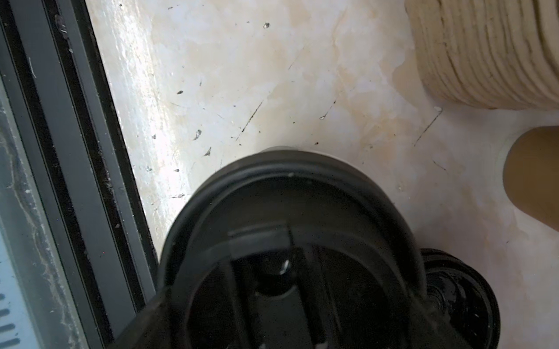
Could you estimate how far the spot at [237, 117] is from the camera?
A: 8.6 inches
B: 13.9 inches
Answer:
A
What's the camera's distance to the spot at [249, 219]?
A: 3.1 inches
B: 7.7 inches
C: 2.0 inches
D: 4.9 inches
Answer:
A
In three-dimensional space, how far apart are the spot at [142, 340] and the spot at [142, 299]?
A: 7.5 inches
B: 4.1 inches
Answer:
A
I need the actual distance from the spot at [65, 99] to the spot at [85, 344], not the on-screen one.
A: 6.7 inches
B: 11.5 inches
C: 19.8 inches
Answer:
A
